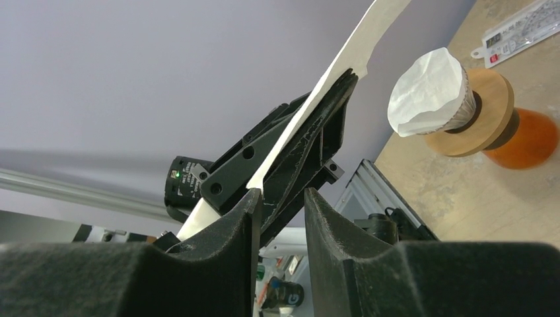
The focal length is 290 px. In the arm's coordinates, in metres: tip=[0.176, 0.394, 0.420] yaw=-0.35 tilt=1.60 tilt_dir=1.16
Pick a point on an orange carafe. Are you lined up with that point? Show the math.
Orange carafe: pixel (525, 151)
Going straight down, the gripper lands: right of the picture
Offset right in the picture ≈ 0.006 m, after correcting for the viewing angle (in raw pixels, the point is left of the landing spot)
Offset up in the picture ≈ 0.190 m
Picture right, in the arm's axes = (cos(yaw), sin(yaw)) = (cos(-0.35), sin(-0.35)) = (0.939, -0.343)
Picture up, in the arm's axes = (-sin(yaw), cos(yaw)) = (0.343, 0.939)
Move = offset right × picture right + offset up × picture up = 0.006 × (0.939, -0.343) + 0.190 × (0.343, 0.939) = (0.071, 0.176) m
New position = tip + move = (0.176, 0.394) + (0.071, 0.176) = (0.247, 0.570) m
Distance to move = √(0.071² + 0.176²) = 0.190 m
Lined up (within 0.02 m)? 0.190 ≥ 0.02, so no
